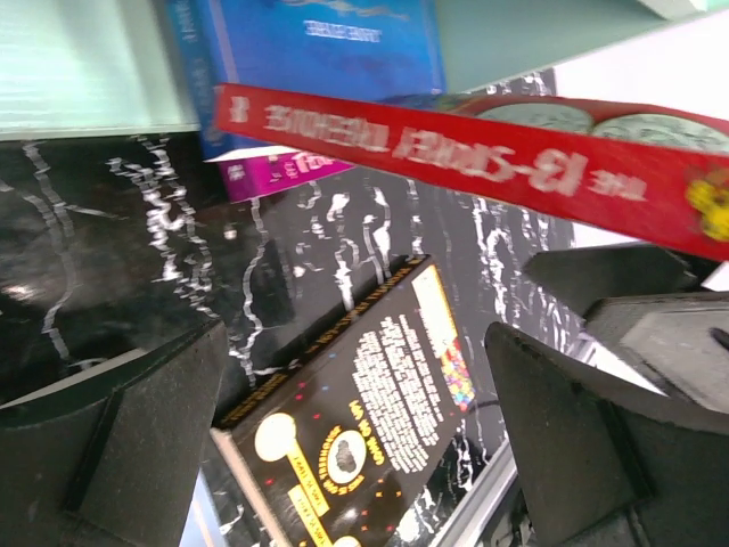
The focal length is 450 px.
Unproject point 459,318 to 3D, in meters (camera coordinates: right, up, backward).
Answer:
(0.084, -0.036, -0.398)

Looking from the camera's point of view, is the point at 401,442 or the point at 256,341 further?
the point at 401,442

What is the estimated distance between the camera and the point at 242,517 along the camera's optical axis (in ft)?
0.76

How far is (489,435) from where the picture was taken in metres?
0.44

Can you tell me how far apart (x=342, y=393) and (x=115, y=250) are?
14.3 centimetres

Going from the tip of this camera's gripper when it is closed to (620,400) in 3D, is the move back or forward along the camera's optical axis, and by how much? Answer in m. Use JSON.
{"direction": "back", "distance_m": 0.066}

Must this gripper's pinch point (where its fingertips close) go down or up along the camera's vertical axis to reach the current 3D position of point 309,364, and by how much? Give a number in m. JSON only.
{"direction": "down", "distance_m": 0.028}

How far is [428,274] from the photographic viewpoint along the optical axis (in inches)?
13.04

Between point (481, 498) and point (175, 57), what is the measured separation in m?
0.44

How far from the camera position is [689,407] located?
0.08 metres

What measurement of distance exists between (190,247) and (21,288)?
0.07m

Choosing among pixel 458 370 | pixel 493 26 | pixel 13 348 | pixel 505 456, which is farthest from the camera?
pixel 505 456

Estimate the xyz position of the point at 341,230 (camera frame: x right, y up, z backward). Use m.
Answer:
(-0.016, 0.030, -0.288)

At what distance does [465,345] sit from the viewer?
0.41m

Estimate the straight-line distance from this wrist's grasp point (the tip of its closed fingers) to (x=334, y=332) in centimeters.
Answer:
12.2

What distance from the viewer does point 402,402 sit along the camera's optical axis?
30.2 centimetres

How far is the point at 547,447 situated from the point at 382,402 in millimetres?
191

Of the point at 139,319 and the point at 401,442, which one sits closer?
the point at 139,319

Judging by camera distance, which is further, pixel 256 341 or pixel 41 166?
pixel 256 341

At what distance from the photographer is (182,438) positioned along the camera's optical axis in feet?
0.36

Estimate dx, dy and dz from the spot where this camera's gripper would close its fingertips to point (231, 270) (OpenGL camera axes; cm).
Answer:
(-6.7, 2.3, -7.9)

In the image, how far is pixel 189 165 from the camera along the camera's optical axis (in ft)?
0.69

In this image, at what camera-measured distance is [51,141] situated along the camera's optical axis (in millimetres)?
170

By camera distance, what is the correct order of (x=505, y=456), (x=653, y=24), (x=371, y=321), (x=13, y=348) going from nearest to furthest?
(x=13, y=348), (x=653, y=24), (x=371, y=321), (x=505, y=456)

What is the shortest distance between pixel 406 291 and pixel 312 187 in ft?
0.32

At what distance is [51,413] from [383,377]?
0.749 feet

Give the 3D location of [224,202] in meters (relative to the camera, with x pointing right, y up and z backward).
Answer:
(-0.072, 0.038, -0.225)
